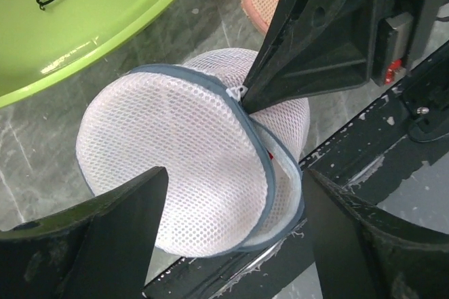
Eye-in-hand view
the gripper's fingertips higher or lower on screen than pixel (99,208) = higher
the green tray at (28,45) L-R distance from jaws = 23.2cm to the left
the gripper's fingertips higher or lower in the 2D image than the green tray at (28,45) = lower
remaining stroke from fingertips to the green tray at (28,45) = 19.3cm
